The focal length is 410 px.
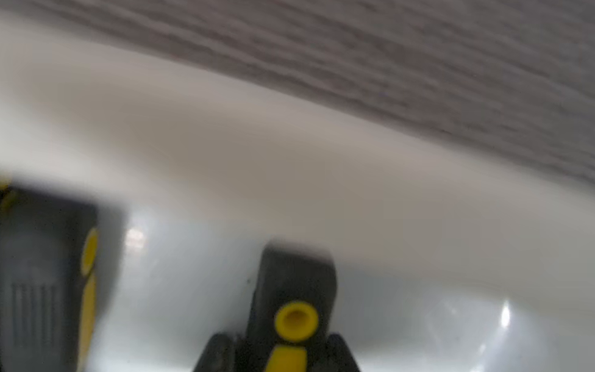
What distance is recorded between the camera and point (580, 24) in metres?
0.081

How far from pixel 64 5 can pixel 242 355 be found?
0.075 metres

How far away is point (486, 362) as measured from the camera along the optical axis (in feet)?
0.366

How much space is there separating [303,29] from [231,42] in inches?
0.57

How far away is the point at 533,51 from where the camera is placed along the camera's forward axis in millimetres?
82

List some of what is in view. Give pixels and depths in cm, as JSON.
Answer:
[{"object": "file", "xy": [294, 289], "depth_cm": 8.4}]

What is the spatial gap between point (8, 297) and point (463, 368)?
0.102m

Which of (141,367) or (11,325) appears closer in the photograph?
(11,325)

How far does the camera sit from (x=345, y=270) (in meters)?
0.098

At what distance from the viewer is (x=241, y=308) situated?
99 mm

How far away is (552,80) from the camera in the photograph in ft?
0.279

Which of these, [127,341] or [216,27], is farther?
[127,341]

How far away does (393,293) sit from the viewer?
10.2 centimetres

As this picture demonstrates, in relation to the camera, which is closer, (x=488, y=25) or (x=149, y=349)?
(x=488, y=25)

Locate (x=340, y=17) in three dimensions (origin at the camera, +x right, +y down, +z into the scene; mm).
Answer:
(8, -31, 77)

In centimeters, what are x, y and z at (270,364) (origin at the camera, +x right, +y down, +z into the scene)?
(-0.6, 3.2, 8.7)

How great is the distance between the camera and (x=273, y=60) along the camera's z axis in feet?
0.260
